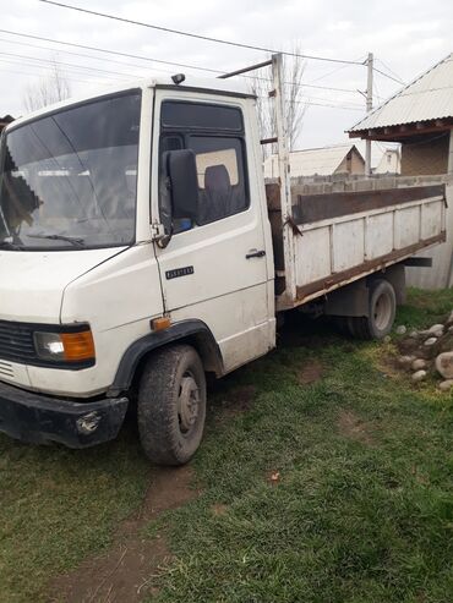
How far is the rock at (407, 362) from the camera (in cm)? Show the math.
Endpoints: (397, 359), (415, 359)
Real size ≈ 19.2 cm
Apparent size = 415 - 397 = 18 px
Focal length ≈ 510 px
Depth = focal length * real size / apparent size = 510 * 19.2 / 18 = 544.0 cm
